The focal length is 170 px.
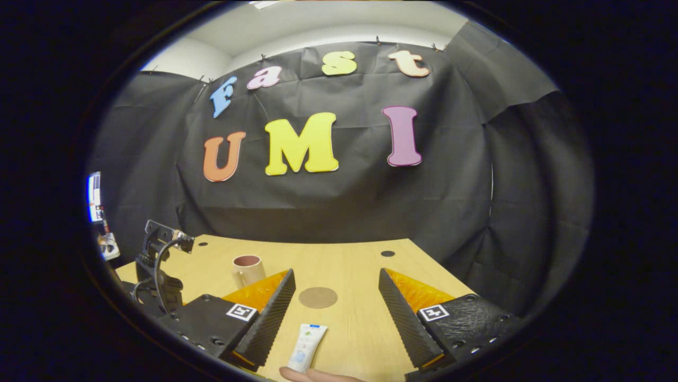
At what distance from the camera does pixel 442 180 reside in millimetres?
611

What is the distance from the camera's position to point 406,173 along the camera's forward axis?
64.2cm

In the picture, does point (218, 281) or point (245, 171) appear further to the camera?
point (245, 171)

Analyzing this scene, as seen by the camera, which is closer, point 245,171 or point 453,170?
point 453,170

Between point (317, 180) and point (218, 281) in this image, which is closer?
point (218, 281)

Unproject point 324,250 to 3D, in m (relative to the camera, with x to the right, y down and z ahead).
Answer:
(-0.059, 0.232, 0.605)

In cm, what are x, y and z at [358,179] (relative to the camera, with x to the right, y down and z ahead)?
(7.3, -7.6, 67.7)

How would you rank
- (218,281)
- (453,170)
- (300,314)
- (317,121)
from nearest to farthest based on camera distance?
(300,314), (218,281), (453,170), (317,121)

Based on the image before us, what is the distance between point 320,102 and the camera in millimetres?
701

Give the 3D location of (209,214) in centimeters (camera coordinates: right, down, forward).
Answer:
(-76.4, 12.5, 76.3)

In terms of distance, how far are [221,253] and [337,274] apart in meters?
0.492

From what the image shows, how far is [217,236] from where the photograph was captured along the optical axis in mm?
736

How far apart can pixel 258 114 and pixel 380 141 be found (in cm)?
65.2

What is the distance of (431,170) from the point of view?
2.037 ft

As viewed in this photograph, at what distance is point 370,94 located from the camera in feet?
2.177

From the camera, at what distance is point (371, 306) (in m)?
0.270

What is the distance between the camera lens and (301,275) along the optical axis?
410 millimetres

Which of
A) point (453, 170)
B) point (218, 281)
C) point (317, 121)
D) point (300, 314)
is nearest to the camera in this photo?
point (300, 314)

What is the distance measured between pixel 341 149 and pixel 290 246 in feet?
1.649

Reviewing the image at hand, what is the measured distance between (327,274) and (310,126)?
671mm

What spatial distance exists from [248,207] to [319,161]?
42.1 centimetres

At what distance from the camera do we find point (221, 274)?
0.373 m

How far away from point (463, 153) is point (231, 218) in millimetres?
1172
